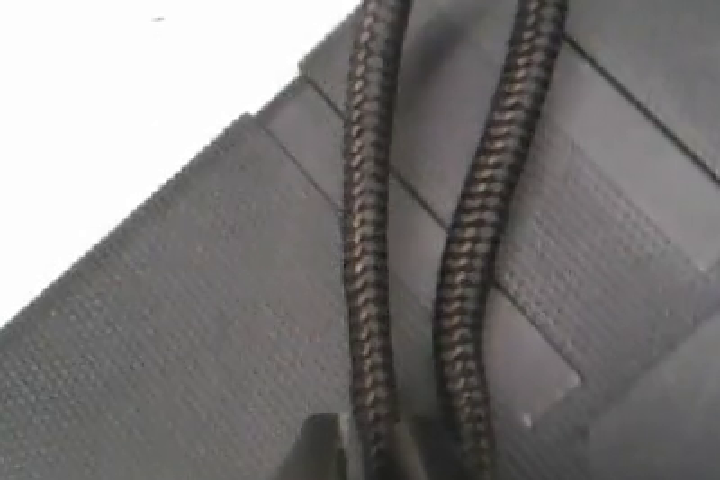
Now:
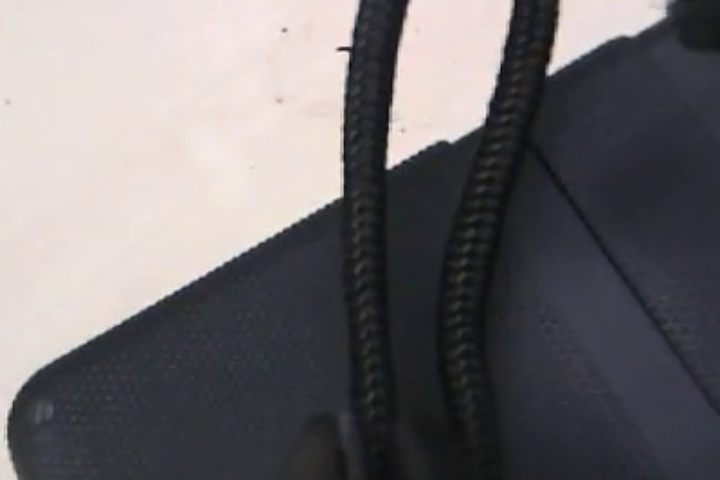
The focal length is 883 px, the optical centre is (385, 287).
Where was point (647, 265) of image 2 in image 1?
[454, 202]
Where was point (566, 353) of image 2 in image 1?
[394, 301]
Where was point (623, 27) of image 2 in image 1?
out of view
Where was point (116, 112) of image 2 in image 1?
out of view
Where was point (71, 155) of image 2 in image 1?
out of view
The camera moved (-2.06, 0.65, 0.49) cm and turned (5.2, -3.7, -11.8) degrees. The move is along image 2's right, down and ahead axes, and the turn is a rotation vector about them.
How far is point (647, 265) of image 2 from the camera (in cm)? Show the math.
In image 1: (454, 202)
Lens distortion: small
Corrected for the turn = (454, 202) rotated by (-5.2, 3.7, 11.8) degrees = (519, 303)
Parallax in x = 519 − 647 = -128 px
Pixels from centre = 519 − 385 = 134 px
Depth = (focal length × move right − pixels from centre × move ahead) ÷ parallax = (883 × (-2.06) − 134 × 0.49) ÷ (-128) = (-1818.98 − 65.66) ÷ (-128) = -1884.64 ÷ (-128) = 14.7 cm
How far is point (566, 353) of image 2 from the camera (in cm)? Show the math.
In image 1: (394, 301)
Lens distortion: small
Corrected for the turn = (394, 301) rotated by (-5.2, 3.7, 11.8) degrees = (440, 389)
Parallax in x = 440 − 566 = -126 px
Pixels from centre = 440 − 385 = 55 px
Depth = (focal length × move right − pixels from centre × move ahead) ÷ parallax = (883 × (-2.06) − 55 × 0.49) ÷ (-126) = (-1818.98 − 26.95) ÷ (-126) = -1845.93 ÷ (-126) = 14.7 cm
